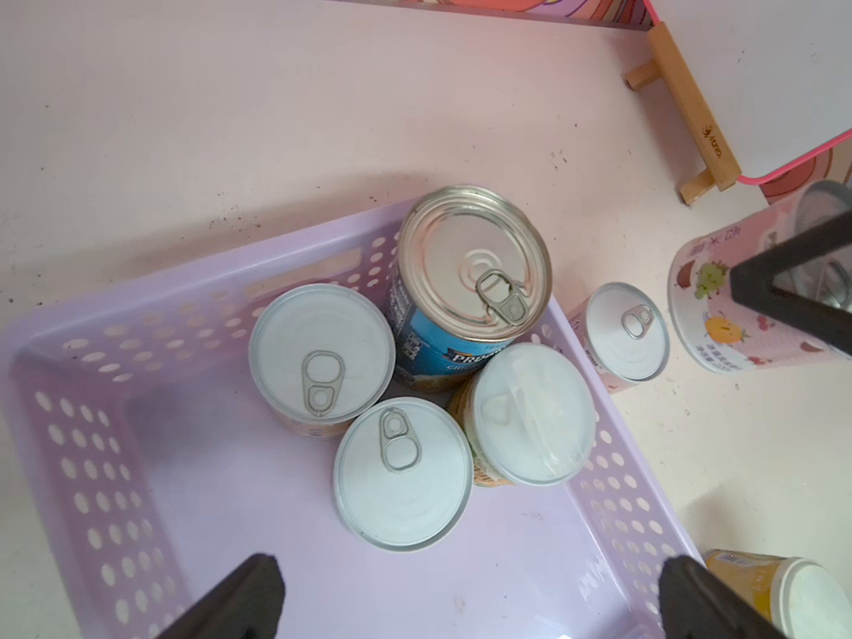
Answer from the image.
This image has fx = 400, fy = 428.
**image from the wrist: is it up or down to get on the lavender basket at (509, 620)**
down

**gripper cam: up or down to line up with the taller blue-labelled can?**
up

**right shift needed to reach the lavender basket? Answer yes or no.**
Yes.

